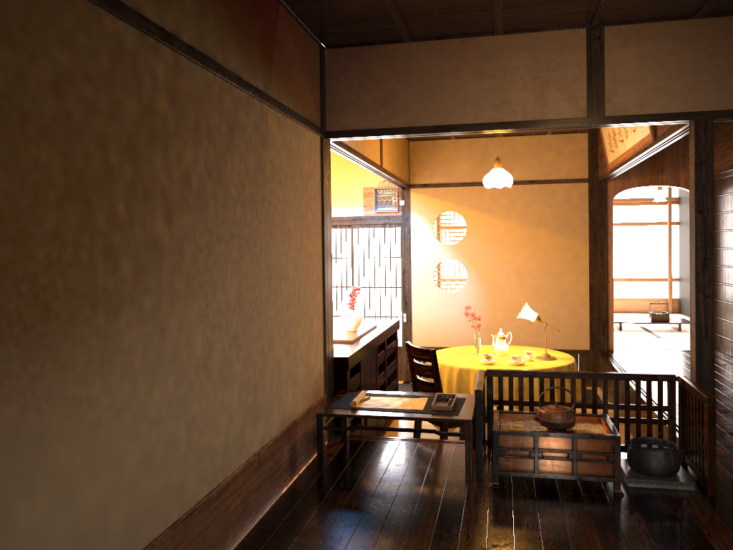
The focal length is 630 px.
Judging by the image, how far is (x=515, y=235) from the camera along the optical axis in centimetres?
775

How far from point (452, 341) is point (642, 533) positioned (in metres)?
5.14

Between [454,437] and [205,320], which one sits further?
[454,437]

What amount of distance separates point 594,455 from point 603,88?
213 centimetres

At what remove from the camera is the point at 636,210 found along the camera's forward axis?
608 inches

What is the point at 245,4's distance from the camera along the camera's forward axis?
293 cm

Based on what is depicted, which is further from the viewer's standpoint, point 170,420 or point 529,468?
point 529,468

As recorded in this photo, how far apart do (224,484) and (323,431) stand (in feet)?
3.42

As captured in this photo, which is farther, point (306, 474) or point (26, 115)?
point (306, 474)

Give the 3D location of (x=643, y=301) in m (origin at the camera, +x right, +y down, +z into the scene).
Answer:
(4.98, 0.81, 11.42)

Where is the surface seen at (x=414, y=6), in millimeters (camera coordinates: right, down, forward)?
(263, -1381, 3499)

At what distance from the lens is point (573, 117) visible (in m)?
3.89

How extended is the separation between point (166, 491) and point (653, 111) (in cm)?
334

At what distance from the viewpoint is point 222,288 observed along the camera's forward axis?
2.67 metres

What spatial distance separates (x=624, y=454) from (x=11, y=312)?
3519mm

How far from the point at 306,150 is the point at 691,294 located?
2480mm

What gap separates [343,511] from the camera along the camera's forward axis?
308cm

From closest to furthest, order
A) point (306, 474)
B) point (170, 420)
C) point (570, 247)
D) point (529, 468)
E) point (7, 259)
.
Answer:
point (7, 259), point (170, 420), point (529, 468), point (306, 474), point (570, 247)

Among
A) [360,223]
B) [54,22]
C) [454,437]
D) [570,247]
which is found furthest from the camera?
[360,223]

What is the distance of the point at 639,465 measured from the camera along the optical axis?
133 inches

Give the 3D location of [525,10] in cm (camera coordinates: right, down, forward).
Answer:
(90, -139, 359)

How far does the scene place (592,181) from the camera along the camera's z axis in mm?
7549

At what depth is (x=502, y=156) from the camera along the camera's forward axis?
7.77m
